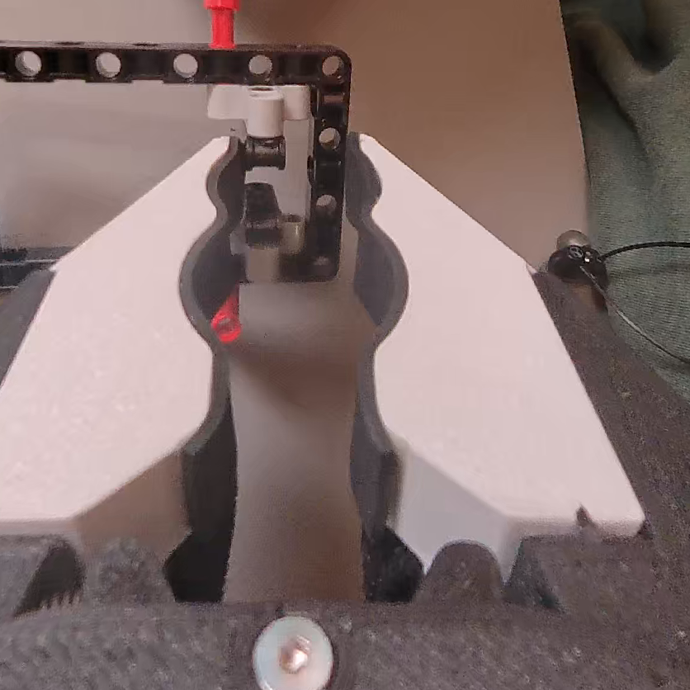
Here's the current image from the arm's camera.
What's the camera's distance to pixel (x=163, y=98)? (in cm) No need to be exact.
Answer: 18
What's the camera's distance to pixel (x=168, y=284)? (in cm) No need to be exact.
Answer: 9
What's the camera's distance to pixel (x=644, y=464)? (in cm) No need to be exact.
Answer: 8
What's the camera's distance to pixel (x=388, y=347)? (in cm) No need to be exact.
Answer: 9
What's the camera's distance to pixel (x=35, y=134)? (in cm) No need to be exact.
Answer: 16
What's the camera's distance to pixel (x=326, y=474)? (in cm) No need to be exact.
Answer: 21
